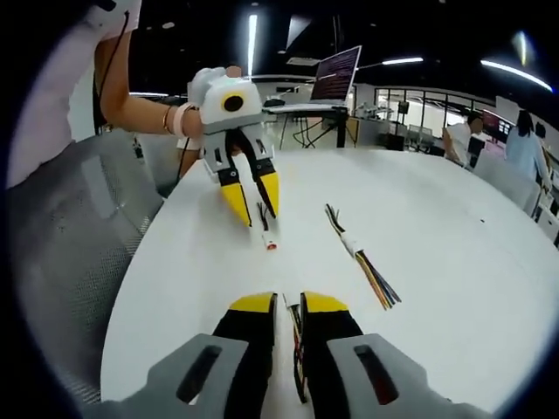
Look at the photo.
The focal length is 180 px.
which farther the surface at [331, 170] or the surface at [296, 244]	The surface at [331, 170]
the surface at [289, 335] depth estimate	110 mm
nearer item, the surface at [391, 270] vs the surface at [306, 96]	The surface at [391, 270]
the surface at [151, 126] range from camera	242 mm
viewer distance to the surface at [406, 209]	255 mm
